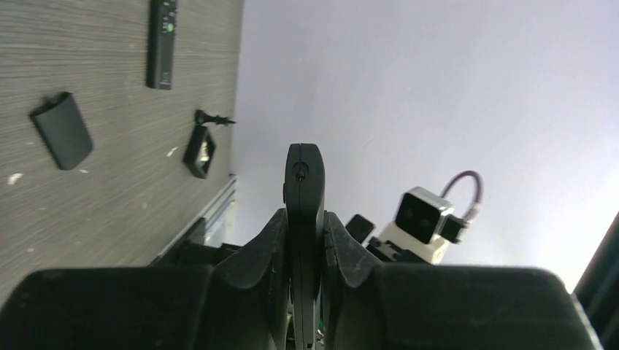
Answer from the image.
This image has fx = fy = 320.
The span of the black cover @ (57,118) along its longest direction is 0.055 m.
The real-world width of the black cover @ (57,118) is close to 0.035 m.
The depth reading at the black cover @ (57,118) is 0.245 m.
